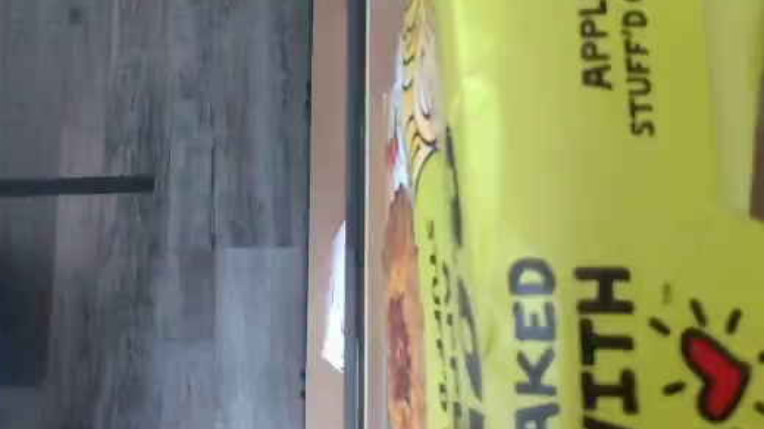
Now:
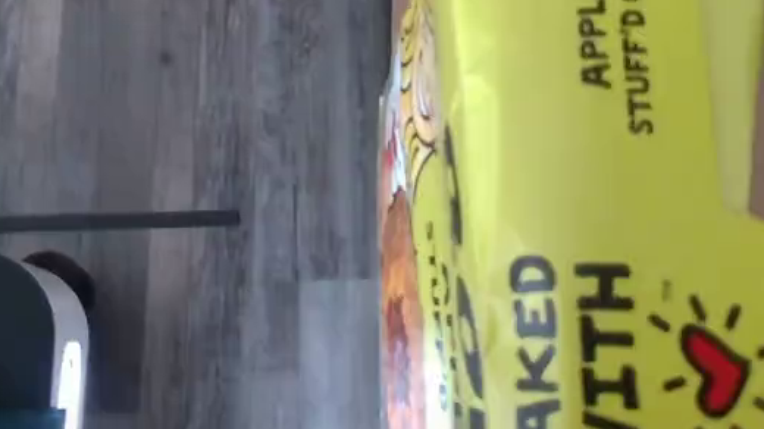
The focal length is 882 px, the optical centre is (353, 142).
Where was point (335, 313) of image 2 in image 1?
[253, 281]
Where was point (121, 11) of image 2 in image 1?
out of view
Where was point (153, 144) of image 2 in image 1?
[62, 106]
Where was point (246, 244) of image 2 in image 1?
[160, 211]
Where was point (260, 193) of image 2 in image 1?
[176, 157]
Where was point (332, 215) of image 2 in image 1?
[251, 180]
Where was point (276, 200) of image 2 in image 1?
[193, 165]
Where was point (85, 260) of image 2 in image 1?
out of view
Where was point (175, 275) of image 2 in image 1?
[85, 243]
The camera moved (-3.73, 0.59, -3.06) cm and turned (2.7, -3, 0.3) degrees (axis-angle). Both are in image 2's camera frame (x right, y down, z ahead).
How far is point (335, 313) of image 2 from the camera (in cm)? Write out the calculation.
In image 1: (253, 281)
Lens distortion: small
With the camera's turn undone = (253, 281) rotated by (-2.7, 3, -0.3) degrees = (300, 324)
Disparity in x = 300 - 335 = -35 px
Pixels from centre = 300 - 353 = -53 px
Depth = (focal length * move right - pixels from centre * move ahead) / disparity = (882 * (-3.73) - (-53) * (-3.06)) / (-35) = (-3289.86 - 162.18) / (-35) = -3452.04 / (-35) = 98.6 cm
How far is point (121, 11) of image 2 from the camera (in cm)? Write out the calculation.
In image 1: out of view, so can't triangulate
Depth ~ 108.0 cm
